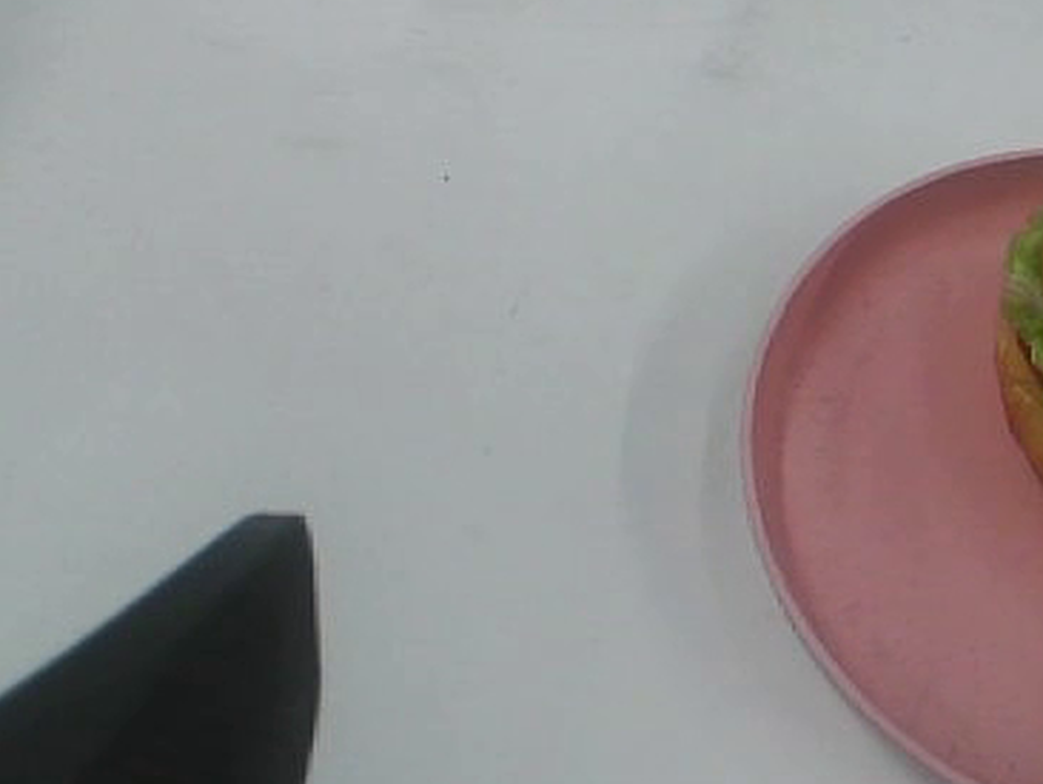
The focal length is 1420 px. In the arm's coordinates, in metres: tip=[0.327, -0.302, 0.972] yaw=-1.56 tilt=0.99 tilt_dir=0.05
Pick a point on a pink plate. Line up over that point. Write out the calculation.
Pink plate: at (927, 525)
Where the gripper would land: below the image
Error right in the image ≈ 0.048 m
Error up in the image ≈ 0.112 m
Image right, in the arm's axes = (cos(yaw), sin(yaw)) = (cos(-1.56), sin(-1.56)) = (0.011, -1.000)
Image up, in the arm's axes = (-sin(yaw), cos(yaw)) = (1.000, 0.011)
Move = error right × image right + error up × image up = 0.048 × (0.011, -1.000) + 0.112 × (1.000, 0.011) = (0.113, -0.047) m
Goal = tip + move = (0.327, -0.302) + (0.113, -0.047) = (0.440, -0.349) m
Distance to move = √(0.113² + (-0.047)²) = 0.122 m
Already lined up (within 0.02 m)? 0.122 ≥ 0.02, so no
